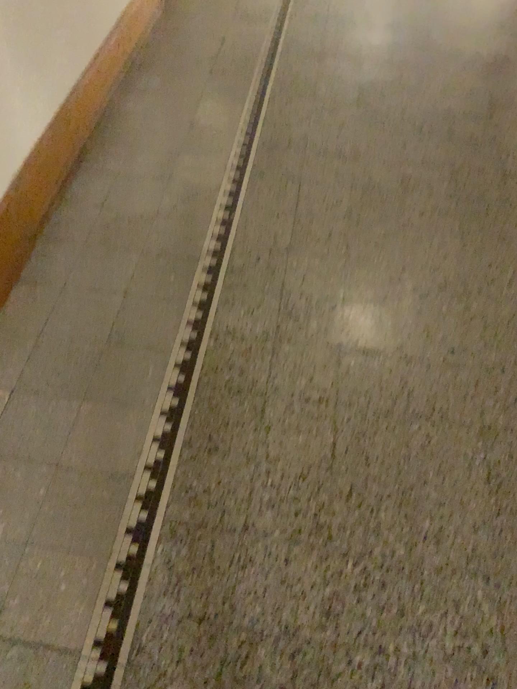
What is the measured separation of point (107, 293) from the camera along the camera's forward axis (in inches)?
72.3

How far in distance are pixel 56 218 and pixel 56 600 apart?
1.31 metres

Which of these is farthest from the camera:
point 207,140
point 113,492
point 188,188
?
point 207,140

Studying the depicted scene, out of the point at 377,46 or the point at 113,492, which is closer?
the point at 113,492

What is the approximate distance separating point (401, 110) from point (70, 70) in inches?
56.0

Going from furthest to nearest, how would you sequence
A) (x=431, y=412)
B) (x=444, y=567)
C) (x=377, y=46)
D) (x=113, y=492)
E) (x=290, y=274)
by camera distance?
1. (x=377, y=46)
2. (x=290, y=274)
3. (x=431, y=412)
4. (x=113, y=492)
5. (x=444, y=567)

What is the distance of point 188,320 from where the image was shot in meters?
1.78

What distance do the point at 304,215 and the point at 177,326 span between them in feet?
2.24

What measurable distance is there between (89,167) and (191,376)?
3.62 feet

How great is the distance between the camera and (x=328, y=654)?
4.02 ft

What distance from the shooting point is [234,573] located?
1.32 metres

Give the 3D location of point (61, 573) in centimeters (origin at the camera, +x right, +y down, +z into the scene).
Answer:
(-45, 54, 130)

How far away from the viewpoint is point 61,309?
1789 millimetres

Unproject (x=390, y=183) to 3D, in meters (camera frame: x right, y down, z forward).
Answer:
(0.52, -0.61, 2.24)

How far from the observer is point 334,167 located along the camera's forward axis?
2297mm

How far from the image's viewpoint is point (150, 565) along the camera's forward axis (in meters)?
1.32

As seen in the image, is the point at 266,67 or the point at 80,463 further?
the point at 266,67

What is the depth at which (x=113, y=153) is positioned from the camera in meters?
2.31

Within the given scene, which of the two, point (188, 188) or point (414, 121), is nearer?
point (188, 188)

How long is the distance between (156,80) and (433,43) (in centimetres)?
148

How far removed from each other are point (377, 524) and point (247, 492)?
1.07 ft

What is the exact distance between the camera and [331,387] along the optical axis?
1.64 metres

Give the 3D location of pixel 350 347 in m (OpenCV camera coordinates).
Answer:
(0.28, 0.03, 1.73)
